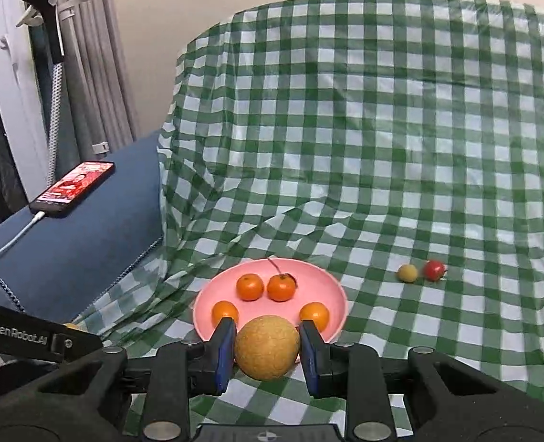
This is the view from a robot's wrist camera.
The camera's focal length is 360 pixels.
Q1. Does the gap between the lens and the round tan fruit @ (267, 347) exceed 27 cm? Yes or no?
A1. no

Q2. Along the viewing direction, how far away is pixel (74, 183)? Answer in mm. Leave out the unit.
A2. 496

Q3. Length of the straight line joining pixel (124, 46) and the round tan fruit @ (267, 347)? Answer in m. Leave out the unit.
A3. 1.234

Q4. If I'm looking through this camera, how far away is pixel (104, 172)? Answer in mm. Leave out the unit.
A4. 532

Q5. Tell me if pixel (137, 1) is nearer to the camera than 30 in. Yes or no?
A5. no

